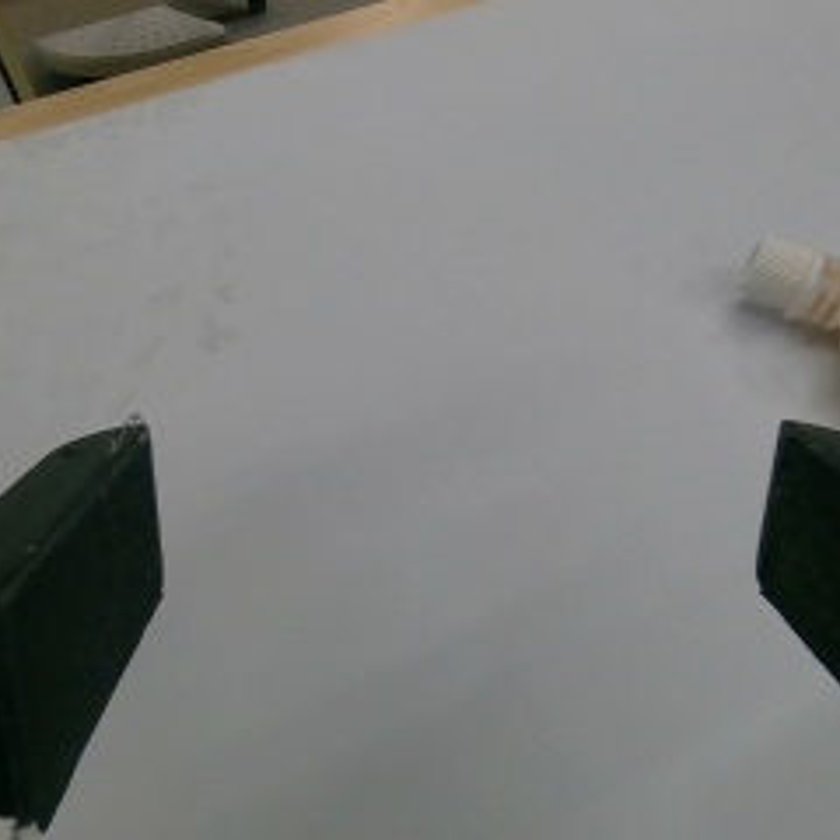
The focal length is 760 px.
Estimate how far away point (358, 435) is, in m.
0.205
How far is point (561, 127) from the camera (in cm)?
30.1
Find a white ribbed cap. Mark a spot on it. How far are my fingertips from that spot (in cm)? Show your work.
Where the fingertips would meet: pixel (448, 463), depth ≈ 11.2 cm
White ribbed cap: pixel (782, 271), depth ≈ 20.6 cm
Ahead = object depth - fingertip depth = 20.6 - 11.2 = 9.4 cm
Right of the fingertips ≈ 10.0 cm
Down from the fingertips ≈ -4.7 cm
Distance = sqrt(ahead^2 + right^2 + down^2) = sqrt(9.4^2 + 10.0^2 + (-4.7)^2) = 14.5 cm
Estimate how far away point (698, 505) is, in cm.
18.0
